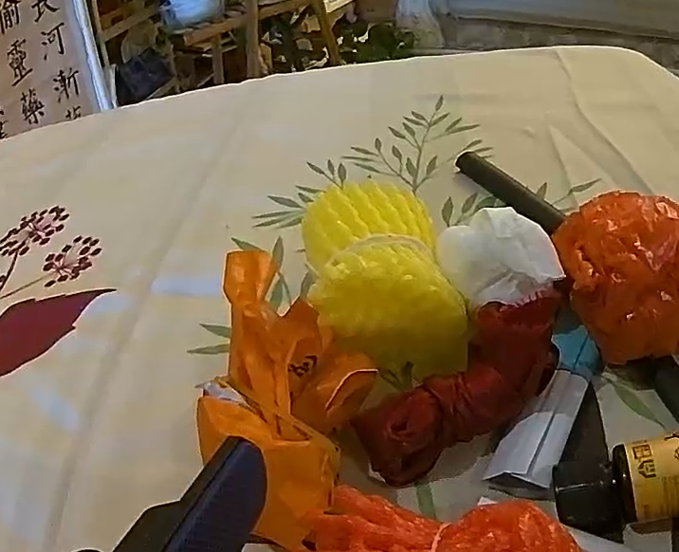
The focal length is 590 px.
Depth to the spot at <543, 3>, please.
Looks like 154.0 centimeters.
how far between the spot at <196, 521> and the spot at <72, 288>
Looks like 23.0 centimeters.
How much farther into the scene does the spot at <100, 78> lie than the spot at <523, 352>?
by 102.1 centimeters
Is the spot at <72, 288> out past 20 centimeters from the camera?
yes
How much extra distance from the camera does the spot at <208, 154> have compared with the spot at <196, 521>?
The spot at <208, 154> sits 28.8 centimeters further back.
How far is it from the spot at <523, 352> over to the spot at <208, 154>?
Around 27.7 centimeters, point to point.
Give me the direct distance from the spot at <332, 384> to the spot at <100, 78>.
I get 124.3 centimeters.
